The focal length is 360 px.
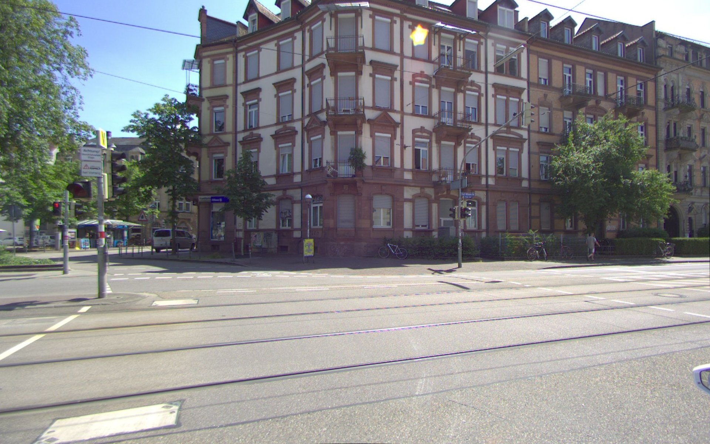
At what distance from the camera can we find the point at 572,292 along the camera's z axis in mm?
9731

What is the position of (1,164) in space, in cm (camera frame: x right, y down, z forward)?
(-1766, -289, 1806)

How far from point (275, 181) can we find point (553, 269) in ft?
59.8

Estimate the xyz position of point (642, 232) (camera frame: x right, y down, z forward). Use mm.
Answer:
(23306, 641, 29836)

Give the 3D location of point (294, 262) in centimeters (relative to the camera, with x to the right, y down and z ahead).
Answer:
(-343, 198, 1988)

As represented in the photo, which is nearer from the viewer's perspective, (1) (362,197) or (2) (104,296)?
(2) (104,296)

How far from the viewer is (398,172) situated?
77.3ft

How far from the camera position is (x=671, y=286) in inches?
423

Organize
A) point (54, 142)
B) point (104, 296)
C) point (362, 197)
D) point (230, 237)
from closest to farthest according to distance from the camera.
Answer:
point (104, 296) → point (54, 142) → point (362, 197) → point (230, 237)

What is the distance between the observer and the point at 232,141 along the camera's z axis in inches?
1114

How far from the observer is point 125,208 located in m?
47.0

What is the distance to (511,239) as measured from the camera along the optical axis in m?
21.7

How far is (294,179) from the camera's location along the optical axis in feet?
82.7

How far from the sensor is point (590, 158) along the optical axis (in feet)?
75.7

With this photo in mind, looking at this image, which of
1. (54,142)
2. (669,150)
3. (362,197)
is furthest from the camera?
(669,150)

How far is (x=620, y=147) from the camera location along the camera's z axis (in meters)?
23.6

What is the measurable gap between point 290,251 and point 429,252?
9.58 meters

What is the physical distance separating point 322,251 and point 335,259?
1855 mm

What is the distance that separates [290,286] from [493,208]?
1938cm

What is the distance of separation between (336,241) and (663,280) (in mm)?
15528

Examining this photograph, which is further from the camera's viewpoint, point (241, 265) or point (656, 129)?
point (656, 129)

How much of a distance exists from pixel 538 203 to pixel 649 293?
20.2 meters
